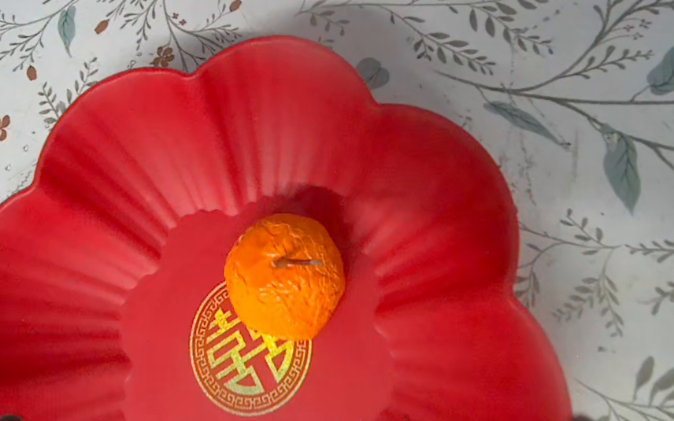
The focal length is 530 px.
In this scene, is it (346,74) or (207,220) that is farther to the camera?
(207,220)

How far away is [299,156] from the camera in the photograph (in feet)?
0.85

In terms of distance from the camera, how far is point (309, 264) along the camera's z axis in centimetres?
22.4

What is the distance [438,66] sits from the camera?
278 millimetres

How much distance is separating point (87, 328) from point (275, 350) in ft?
0.31

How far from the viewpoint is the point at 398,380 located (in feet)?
0.82

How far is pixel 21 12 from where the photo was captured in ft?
1.02

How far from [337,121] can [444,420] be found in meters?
0.12

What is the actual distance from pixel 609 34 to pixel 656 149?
5.9 cm

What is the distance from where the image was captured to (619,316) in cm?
24.9

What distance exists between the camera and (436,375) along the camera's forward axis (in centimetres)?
23.8

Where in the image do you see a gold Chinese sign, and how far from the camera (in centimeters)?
[249, 363], 25.8 centimeters

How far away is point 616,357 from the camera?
9.70 inches

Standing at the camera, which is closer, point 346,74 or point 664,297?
point 346,74

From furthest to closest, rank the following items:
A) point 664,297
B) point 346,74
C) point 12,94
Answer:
1. point 12,94
2. point 664,297
3. point 346,74

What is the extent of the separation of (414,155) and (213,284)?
0.12 m

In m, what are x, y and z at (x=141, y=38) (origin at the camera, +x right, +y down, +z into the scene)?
(-0.118, -0.097, 0.299)

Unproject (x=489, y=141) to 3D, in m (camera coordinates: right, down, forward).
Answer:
(0.074, -0.034, 0.268)
